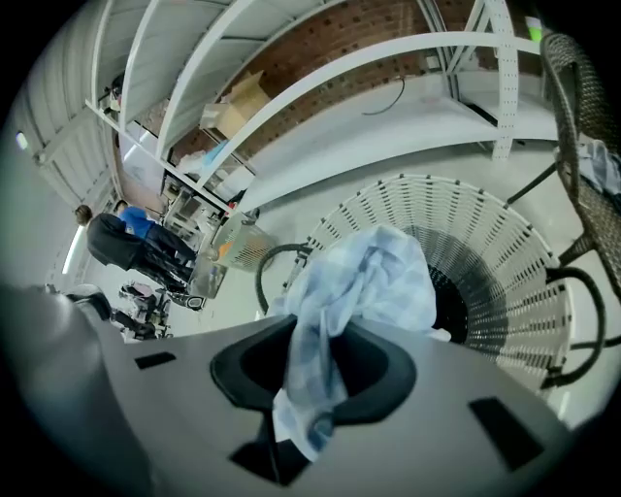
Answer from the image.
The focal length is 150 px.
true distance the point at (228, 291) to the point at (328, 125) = 161.0 cm.
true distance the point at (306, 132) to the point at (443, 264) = 137.2 cm.
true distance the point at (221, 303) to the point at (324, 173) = 127.8 cm.
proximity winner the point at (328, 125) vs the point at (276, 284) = The point at (276, 284).
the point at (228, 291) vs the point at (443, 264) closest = The point at (443, 264).
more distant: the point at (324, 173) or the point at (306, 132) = The point at (306, 132).
